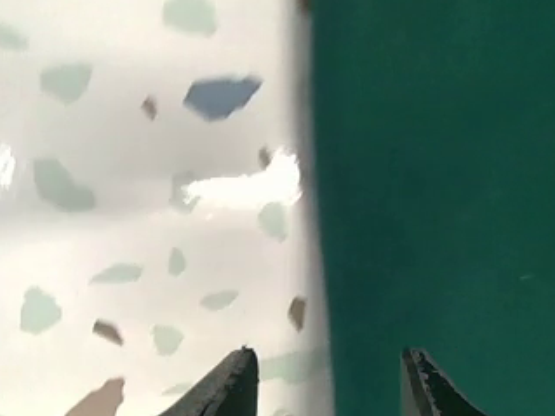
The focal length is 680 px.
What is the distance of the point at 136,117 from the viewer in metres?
0.183

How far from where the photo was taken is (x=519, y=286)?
8.46 inches

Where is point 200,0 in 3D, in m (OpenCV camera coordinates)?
(-0.018, -0.051, 0.176)

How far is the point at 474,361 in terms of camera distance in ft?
0.724

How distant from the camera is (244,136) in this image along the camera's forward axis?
0.627ft

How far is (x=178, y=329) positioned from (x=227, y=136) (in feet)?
0.202

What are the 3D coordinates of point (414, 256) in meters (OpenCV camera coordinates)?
(0.042, 0.015, 0.203)

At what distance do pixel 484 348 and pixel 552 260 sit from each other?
3.7 cm

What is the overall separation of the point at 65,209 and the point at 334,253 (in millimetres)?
75

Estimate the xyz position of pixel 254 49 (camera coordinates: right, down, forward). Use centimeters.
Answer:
(-0.5, -4.1, 18.3)

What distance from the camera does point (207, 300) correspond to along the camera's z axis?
0.208 meters

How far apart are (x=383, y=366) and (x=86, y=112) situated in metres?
0.116

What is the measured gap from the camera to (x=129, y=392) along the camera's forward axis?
21.4cm

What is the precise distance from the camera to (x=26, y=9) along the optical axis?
0.168 meters

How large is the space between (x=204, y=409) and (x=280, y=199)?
101mm

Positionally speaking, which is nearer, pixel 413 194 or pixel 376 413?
pixel 413 194

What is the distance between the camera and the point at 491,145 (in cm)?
19.5

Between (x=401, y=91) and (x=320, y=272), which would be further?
(x=320, y=272)

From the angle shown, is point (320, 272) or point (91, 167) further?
point (320, 272)

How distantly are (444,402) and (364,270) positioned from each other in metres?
0.098

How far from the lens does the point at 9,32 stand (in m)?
0.169
